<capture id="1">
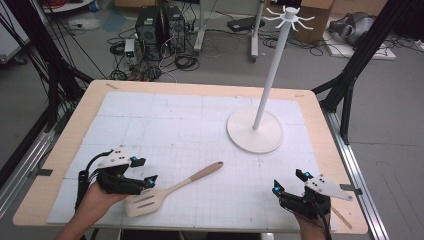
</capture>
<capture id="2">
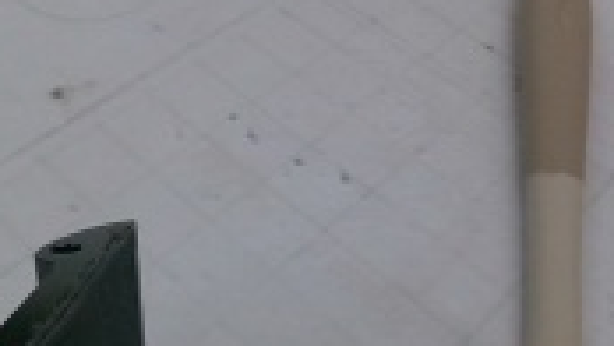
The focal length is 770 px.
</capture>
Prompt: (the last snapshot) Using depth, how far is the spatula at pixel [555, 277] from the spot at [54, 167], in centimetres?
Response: 14.0cm.

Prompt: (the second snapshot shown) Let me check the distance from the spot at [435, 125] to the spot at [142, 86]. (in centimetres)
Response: 9.1cm.

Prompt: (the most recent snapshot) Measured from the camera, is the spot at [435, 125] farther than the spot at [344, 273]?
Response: Yes.

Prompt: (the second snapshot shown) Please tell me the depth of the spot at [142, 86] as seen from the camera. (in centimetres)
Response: 23.8cm.

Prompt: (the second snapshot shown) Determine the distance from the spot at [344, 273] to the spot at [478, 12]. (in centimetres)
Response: 12.5cm.

